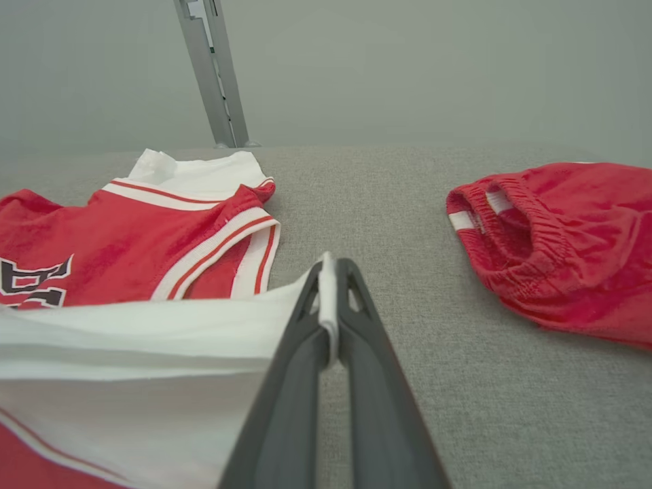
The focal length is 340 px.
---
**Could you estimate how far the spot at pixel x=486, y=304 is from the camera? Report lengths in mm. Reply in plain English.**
Around 202mm.

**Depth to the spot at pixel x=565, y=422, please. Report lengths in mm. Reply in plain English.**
Close to 154mm.

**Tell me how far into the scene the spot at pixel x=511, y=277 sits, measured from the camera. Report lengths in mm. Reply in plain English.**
Somewhere near 171mm.

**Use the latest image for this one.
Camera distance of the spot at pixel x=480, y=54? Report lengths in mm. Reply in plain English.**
Around 584mm.

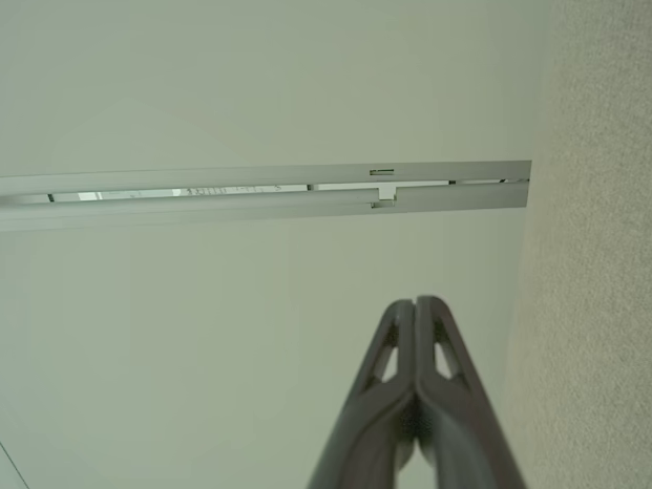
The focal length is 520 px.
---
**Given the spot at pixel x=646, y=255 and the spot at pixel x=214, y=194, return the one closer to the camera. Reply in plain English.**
The spot at pixel x=646, y=255 is nearer.

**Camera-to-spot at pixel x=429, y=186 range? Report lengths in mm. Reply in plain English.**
Roughly 718mm from the viewpoint.

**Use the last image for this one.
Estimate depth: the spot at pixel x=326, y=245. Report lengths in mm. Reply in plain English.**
About 760mm.

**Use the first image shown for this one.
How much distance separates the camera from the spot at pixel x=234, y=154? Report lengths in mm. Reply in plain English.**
About 395mm from the camera.

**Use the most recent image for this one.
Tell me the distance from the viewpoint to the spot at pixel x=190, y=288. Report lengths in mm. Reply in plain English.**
The spot at pixel x=190, y=288 sits about 790mm away.

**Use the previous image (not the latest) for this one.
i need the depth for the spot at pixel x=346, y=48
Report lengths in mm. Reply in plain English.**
Around 589mm.

